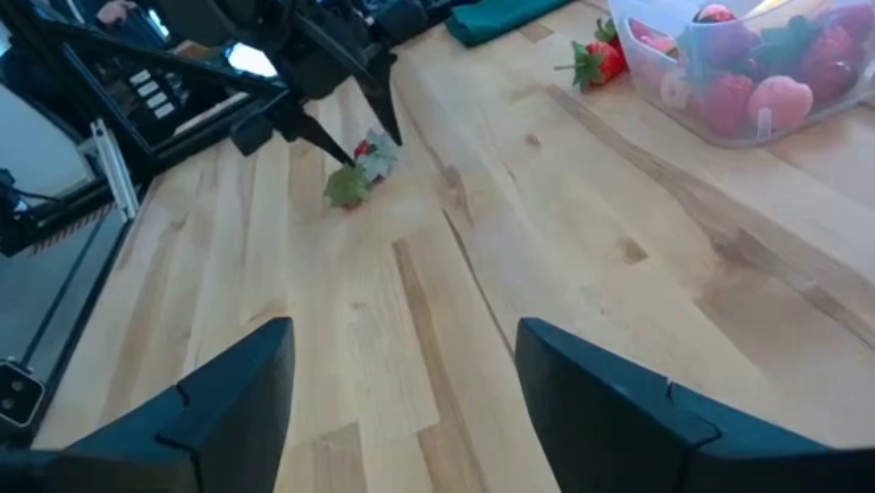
Operator: Is the strawberry at [599, 62] less than 56 cm away from the gripper tips or not? (yes/no)
Robot: yes
